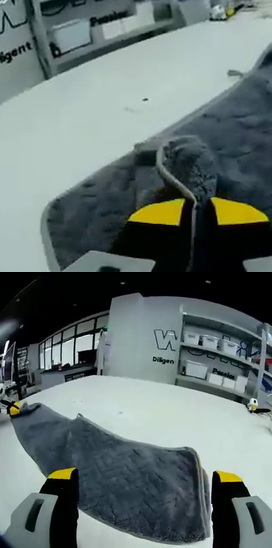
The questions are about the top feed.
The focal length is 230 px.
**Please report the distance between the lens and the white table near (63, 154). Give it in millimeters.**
About 291 millimeters

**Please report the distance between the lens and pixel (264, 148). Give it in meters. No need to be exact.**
About 0.18 meters

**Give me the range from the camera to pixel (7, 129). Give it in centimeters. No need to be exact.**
About 46 centimeters

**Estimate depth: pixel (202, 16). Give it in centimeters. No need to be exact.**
About 237 centimeters

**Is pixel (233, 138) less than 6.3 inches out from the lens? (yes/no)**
No

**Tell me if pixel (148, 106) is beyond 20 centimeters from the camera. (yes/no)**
Yes

